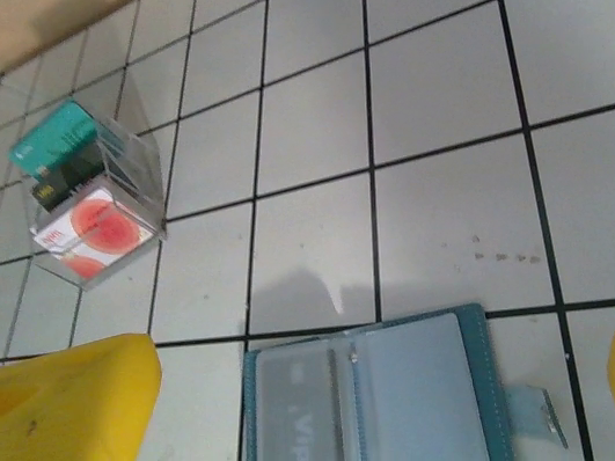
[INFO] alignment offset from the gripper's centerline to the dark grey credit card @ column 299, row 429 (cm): left: 4; down: 16
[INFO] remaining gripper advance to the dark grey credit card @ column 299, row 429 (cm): 10
